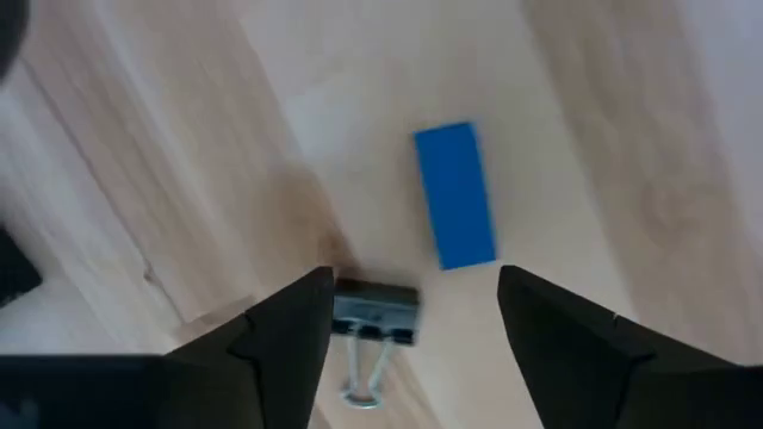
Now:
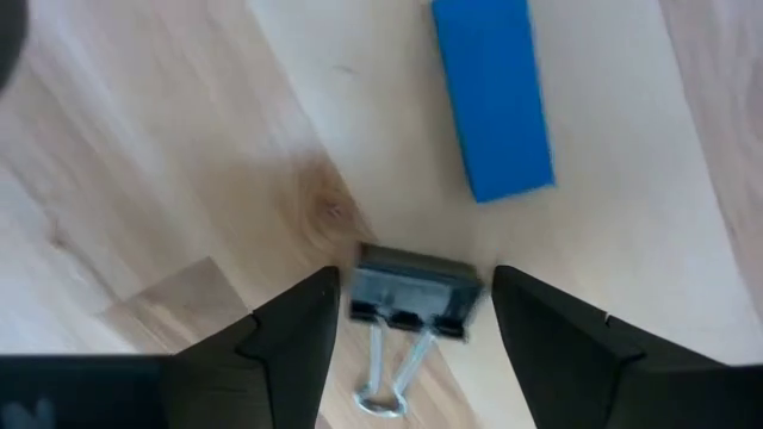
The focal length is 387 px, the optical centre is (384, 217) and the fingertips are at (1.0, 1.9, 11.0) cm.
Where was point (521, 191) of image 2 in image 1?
[473, 263]
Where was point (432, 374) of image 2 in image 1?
[397, 378]
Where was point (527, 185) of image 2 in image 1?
[477, 258]
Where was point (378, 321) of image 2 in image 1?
[353, 334]
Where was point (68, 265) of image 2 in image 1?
[155, 296]
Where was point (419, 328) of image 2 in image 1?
[381, 339]
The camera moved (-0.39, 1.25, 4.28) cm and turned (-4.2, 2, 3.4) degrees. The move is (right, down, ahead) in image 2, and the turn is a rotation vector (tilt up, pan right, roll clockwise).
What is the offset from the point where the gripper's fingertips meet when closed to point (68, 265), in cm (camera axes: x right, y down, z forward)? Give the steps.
Same point in image 1: (155, 296)
Lens distortion: small
Corrected for the turn = (155, 296) rotated by (4.2, -2, -3.4) degrees = (144, 282)
Parallax in x = 144 − 68 = 76 px
Pixels from centre = 144 − 384 = -240 px
Depth = (focal length × move right − pixels from centre × move ahead) / parallax = (387 × (-0.39) − (-240) × 4.28) / 76 = (-150.93 − (-1027.2)) / 76 = 876.27 / 76 = 11.5 cm
Right of the camera = (x − centre x) × depth / focal length = (68 − 384) × 11.5 / 387 = -9.4 cm
Down from the camera = (y − centre y) × depth / focal length = (265 − 217) × 11.5 / 387 = 1.4 cm
From the fingertips = (right, down, depth) − fingertips = (-9.4, 1.4, 11.5) − (1.0, 1.9, 11.0) = (-10.4, -0.5, 0.5) cm
If I closed now, would that point be between the fingertips? no
